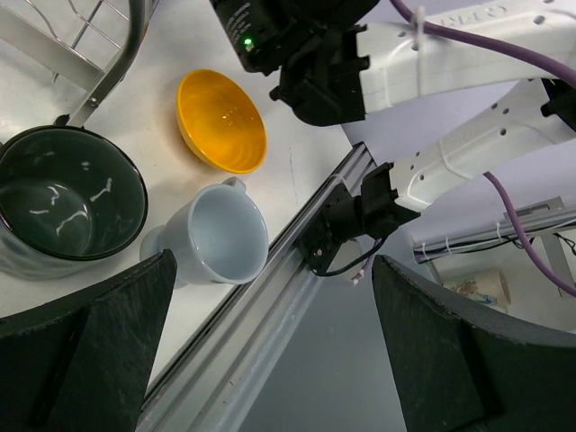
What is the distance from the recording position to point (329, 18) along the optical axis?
0.853 feet

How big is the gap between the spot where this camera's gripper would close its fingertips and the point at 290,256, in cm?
34.6

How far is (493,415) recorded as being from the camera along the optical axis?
6.6 centimetres

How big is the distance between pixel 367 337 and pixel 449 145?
33.1 centimetres

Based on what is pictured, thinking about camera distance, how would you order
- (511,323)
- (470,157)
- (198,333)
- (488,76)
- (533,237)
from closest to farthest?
(511,323)
(488,76)
(198,333)
(470,157)
(533,237)

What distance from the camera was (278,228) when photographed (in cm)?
49.3

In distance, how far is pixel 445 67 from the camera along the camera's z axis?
28.5cm

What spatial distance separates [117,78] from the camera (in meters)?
0.260

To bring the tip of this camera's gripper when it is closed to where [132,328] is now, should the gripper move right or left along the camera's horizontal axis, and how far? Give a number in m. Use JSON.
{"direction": "left", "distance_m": 0.042}

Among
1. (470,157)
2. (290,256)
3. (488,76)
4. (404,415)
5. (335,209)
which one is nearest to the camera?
(404,415)

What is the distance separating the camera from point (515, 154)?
14.53 inches

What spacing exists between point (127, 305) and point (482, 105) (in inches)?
28.67

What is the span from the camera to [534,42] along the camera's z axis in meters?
0.263

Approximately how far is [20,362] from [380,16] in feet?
2.432

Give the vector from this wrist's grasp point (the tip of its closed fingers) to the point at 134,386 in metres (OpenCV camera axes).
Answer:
(-0.042, 0.036, -0.039)

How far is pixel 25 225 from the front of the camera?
26.2 cm

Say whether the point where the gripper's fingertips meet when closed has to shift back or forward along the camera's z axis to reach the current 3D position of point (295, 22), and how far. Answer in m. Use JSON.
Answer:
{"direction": "forward", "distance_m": 0.108}

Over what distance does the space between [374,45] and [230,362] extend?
13.08 inches

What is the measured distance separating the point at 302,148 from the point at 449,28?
345 millimetres

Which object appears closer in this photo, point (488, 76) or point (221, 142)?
point (488, 76)

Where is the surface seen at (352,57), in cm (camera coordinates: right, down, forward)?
(5.4, -13.4, 29.0)

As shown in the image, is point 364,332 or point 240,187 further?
point 364,332

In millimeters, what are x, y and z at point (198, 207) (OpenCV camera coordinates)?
(-76, -9, 305)

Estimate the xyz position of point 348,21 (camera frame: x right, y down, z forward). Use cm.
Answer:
(4.7, -14.8, 26.2)

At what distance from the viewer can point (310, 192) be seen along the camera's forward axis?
1.910 ft

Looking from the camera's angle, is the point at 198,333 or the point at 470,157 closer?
the point at 198,333

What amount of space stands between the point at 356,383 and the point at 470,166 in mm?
345
